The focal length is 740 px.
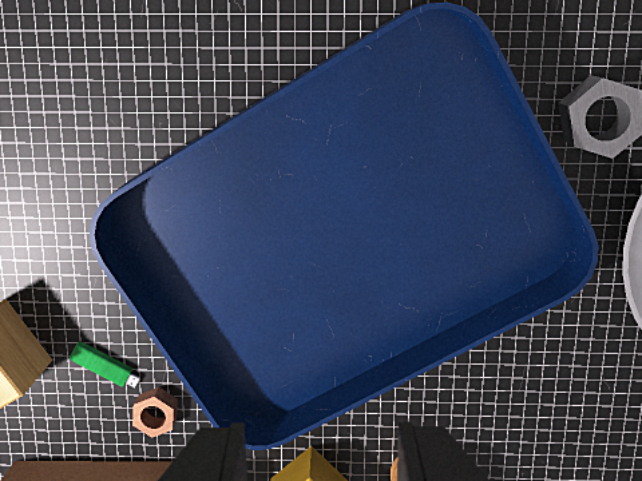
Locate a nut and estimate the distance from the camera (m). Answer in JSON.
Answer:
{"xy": [622, 124], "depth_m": 0.414}

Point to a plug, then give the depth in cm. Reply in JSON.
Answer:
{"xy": [103, 365], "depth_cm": 46.7}

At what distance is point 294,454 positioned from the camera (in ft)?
1.61

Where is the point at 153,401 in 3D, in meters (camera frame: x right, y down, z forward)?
(-0.106, 0.102, 0.467)

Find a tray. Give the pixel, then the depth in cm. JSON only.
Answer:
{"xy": [349, 229], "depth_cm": 44.3}

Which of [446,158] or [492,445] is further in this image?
[492,445]

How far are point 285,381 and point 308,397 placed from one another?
0.060ft

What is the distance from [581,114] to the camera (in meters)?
0.40

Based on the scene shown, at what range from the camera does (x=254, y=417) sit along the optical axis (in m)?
0.48

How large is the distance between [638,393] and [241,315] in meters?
0.26

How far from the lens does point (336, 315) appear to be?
460mm

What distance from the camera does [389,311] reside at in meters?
0.46

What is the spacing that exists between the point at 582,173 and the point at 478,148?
0.06 meters

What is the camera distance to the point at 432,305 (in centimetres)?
45.6

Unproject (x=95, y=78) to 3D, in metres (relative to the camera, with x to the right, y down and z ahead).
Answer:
(-0.129, -0.093, 0.424)

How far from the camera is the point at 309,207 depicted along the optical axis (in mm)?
440

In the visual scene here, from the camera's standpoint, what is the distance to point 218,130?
395 mm

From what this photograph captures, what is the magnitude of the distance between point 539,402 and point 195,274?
232mm
